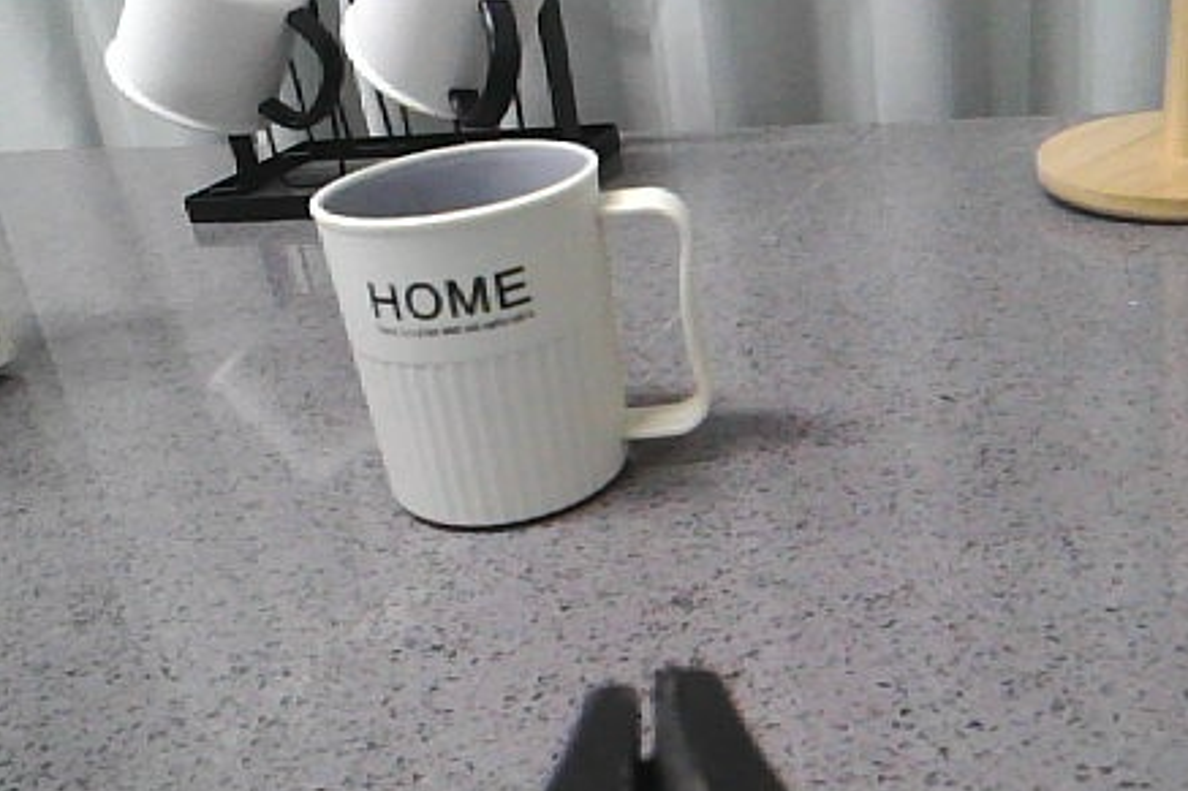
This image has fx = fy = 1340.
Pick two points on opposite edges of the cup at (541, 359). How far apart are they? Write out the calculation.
True size: about 11.1 cm
Edge pixels: (479, 143), (581, 499)
Size in the image = sqrt((581 - 479)^2 + (499 - 143)^2) = 370 px
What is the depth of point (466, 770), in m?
0.30
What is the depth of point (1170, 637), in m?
0.30
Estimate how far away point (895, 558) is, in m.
0.35
